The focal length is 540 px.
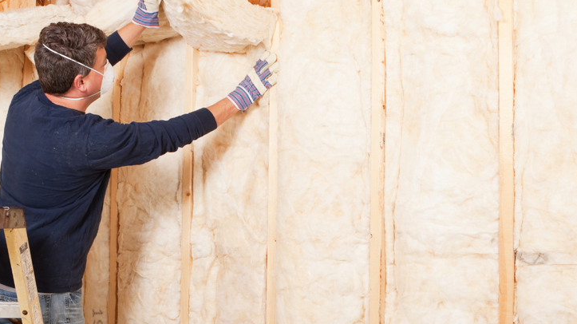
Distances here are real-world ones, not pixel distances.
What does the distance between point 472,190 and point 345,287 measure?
58 cm

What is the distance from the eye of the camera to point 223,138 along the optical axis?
2419mm

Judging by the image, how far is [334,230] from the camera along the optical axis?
2.04 m

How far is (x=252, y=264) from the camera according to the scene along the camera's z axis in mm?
2308

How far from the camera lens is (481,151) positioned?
1.84 m

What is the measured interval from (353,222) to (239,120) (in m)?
0.71

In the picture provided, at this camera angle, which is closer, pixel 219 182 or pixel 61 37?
pixel 61 37

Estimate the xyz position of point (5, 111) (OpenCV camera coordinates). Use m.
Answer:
(-1.42, -0.25, 2.64)

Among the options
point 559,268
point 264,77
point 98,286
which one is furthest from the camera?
point 98,286

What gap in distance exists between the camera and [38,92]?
206 cm

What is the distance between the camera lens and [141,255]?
264 centimetres

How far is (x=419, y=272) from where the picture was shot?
1.91m

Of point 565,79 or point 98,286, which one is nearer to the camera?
point 565,79

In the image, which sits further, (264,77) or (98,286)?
(98,286)

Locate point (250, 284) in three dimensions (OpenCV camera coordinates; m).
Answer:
(-0.16, 0.52, 2.30)

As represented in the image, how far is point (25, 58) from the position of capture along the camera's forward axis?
2.72 meters

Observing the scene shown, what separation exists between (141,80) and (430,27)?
58.4 inches

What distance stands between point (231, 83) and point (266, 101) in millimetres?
237

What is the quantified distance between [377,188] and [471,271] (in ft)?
1.38

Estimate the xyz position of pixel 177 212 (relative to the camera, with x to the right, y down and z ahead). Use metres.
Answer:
(-0.53, 0.24, 2.56)

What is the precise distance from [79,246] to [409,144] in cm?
129

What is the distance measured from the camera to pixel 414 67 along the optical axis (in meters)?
1.95

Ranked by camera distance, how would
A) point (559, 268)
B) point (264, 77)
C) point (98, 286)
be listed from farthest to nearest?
point (98, 286)
point (264, 77)
point (559, 268)
